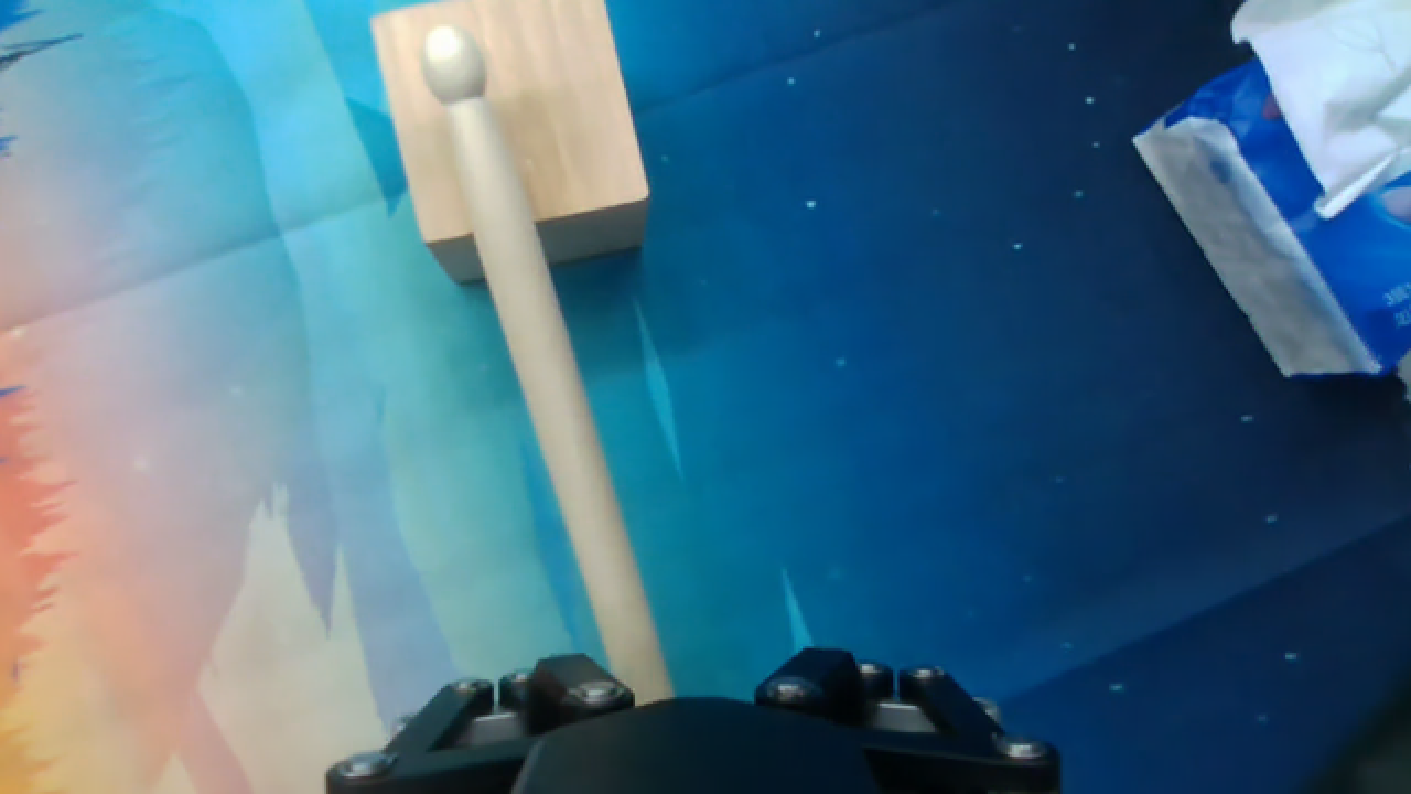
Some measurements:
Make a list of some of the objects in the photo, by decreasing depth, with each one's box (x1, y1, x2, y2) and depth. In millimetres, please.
1. blue tissue pack: [1135, 62, 1411, 375], 286 mm
2. wooden block: [373, 0, 648, 282], 253 mm
3. wooden drumstick: [421, 26, 672, 701], 240 mm

